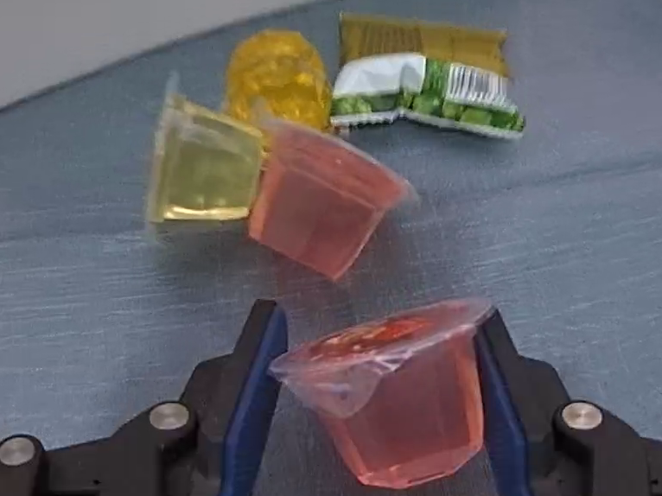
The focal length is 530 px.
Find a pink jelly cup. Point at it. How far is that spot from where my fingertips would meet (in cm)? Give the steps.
Where the fingertips would meet: at (376, 315), depth ≈ 13.1 cm
Pink jelly cup: at (325, 198), depth ≈ 13.9 cm
Forward = object depth - fingertip depth = 13.9 - 13.1 = 0.8 cm
Right of the fingertips ≈ -1.3 cm
Down from the fingertips ≈ -2.9 cm
Straight-line distance = sqrt(forward^2 + right^2 + down^2) = sqrt(0.8^2 + (-1.3)^2 + (-2.9)^2) = 3.3 cm
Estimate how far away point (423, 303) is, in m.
0.149
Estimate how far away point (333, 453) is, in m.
0.122
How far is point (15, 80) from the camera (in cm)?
17.3
